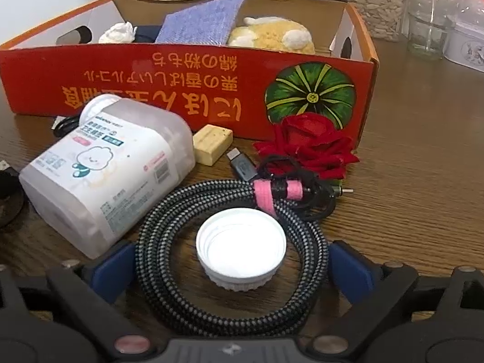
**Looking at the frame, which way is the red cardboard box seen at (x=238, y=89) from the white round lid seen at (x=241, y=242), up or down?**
Up.

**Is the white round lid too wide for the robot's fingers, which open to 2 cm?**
Yep.

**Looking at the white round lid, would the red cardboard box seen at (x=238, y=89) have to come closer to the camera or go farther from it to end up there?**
Closer.

